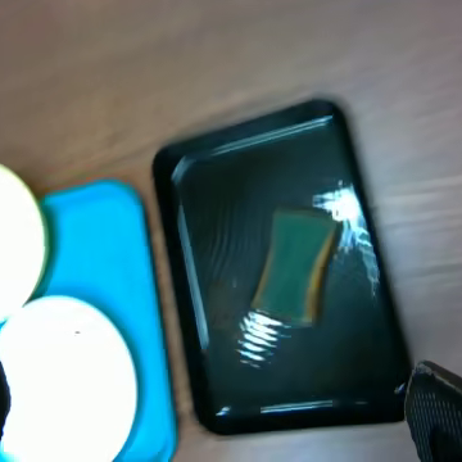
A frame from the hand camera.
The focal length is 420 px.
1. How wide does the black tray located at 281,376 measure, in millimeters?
~191 mm
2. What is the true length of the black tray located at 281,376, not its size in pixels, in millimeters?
~283 mm
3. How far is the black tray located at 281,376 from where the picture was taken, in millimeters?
~378 mm
